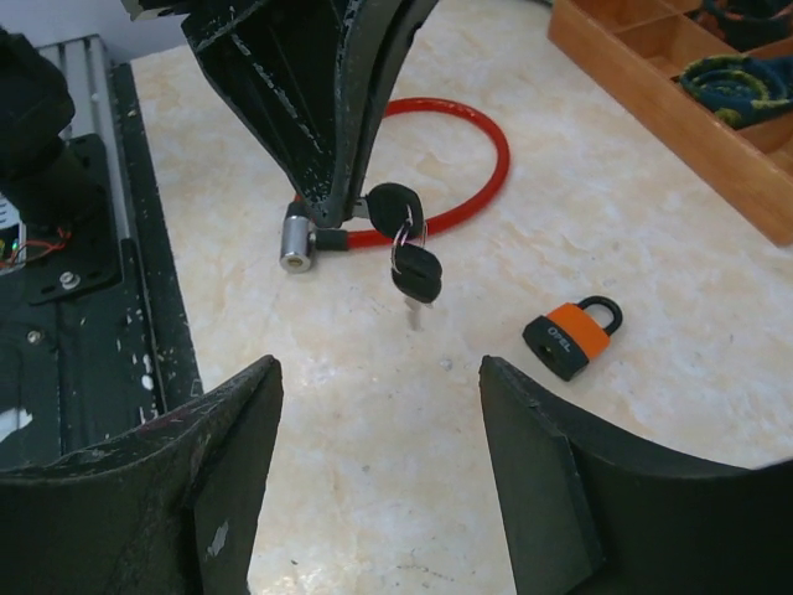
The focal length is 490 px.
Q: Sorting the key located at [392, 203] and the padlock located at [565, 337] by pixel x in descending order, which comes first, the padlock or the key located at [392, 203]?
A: The padlock.
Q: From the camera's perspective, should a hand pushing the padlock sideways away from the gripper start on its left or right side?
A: Left.
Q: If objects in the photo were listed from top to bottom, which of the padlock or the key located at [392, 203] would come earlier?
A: The key.
